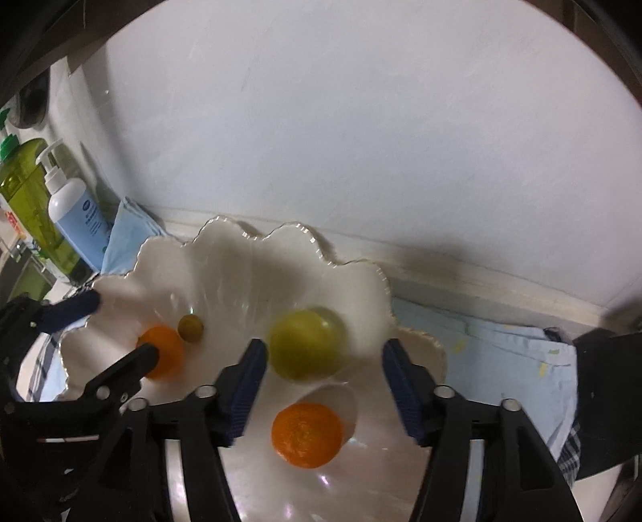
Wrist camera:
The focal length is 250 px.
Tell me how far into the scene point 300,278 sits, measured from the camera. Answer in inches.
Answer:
Around 7.0 inches.
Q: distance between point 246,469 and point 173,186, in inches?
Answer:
Around 9.4 inches.
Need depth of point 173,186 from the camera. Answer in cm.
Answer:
Around 18.2 centimeters.
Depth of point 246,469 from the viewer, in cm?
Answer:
Around 13.0 centimeters.
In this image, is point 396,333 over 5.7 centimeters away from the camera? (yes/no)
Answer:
Yes.
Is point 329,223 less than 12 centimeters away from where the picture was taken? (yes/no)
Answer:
No.
